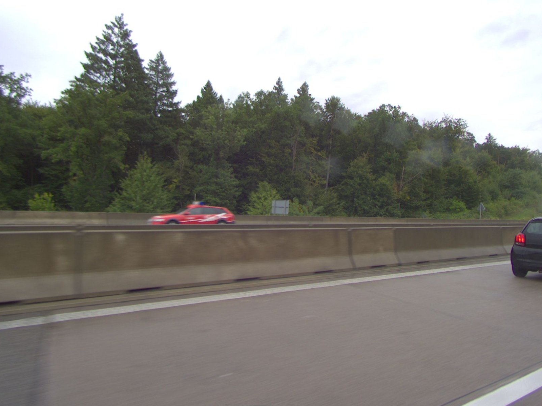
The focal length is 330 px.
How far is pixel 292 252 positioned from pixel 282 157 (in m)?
57.0

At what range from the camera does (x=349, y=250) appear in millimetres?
8458

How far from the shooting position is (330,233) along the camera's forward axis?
8.12 metres

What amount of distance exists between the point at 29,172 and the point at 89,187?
3915 cm

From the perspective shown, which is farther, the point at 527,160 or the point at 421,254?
the point at 421,254

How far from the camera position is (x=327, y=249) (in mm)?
8064

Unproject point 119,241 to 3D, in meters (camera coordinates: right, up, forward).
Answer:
(-2.59, -0.63, 5.61)

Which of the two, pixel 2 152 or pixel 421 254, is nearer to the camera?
pixel 421 254

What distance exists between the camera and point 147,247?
19.1 feet

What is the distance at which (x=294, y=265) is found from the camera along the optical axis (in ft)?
24.3

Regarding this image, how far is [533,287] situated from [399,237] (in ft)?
11.9

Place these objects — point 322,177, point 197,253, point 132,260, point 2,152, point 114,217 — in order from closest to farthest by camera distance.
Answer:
point 132,260
point 197,253
point 114,217
point 2,152
point 322,177

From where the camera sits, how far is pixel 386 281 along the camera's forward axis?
685cm

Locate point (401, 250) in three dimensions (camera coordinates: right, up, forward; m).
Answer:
(3.65, -1.28, 9.47)

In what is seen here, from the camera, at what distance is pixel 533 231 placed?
6.26 m

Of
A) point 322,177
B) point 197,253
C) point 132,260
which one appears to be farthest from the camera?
point 322,177

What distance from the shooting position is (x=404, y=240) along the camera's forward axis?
9619 millimetres

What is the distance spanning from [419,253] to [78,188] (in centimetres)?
4030

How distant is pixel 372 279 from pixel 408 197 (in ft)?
216

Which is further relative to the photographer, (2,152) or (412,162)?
(412,162)

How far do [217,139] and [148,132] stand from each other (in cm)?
1378

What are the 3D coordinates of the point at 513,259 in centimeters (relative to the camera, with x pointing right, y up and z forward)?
(456, -102, 641)

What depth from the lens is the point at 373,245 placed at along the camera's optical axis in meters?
8.94
